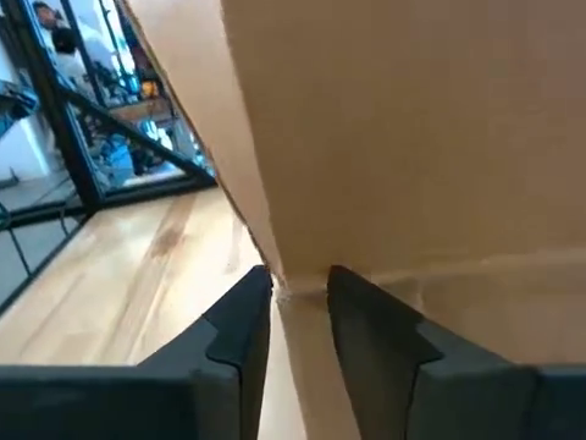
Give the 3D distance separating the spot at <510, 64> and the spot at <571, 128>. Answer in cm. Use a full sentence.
Taking depth into account, the spot at <510, 64> and the spot at <571, 128> are 2.1 centimetres apart.
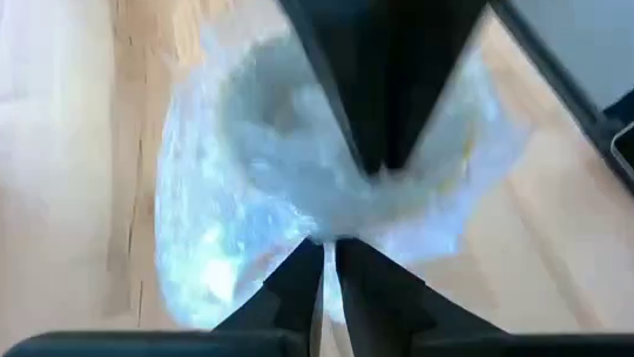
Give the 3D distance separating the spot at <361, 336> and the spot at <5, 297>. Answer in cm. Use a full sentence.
Taking depth into account, the spot at <361, 336> and the spot at <5, 297> are 22.1 centimetres apart.
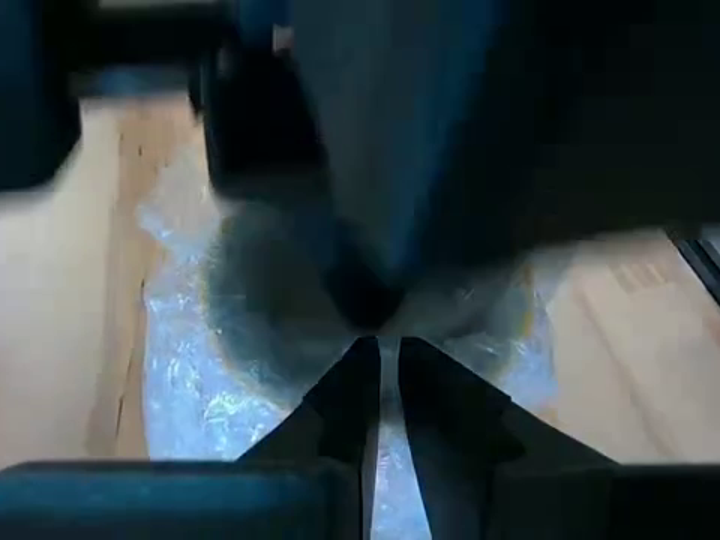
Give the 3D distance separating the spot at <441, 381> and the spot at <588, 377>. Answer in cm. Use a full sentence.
Taking depth into account, the spot at <441, 381> and the spot at <588, 377> are 18.1 centimetres apart.
